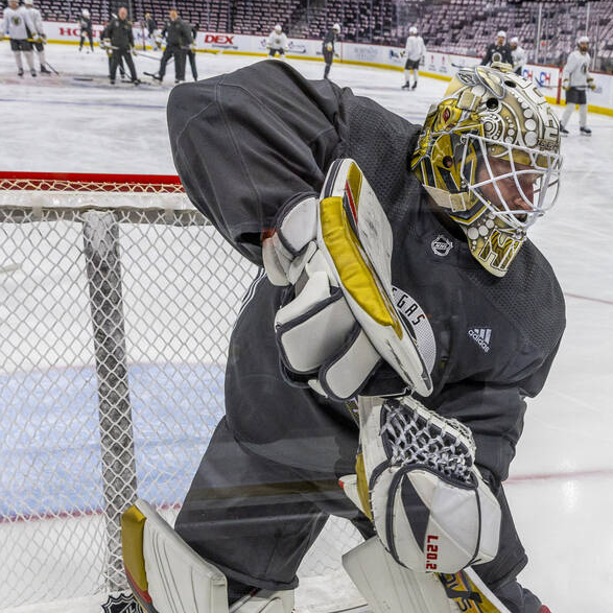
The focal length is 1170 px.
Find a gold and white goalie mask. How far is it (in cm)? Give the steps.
Location: (491, 160)
Endpoints: (486, 67), (496, 275)
Span in the image = sqrt((496 - 486)^2 + (275 - 67)^2) = 208 px
True span: about 35.4 cm
Depth = focal length * true span / span in the image = 1170 * 35.4 / 208 = 199.1 cm
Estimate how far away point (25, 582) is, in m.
3.210
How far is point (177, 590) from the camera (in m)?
2.322
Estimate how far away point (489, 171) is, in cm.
196.0
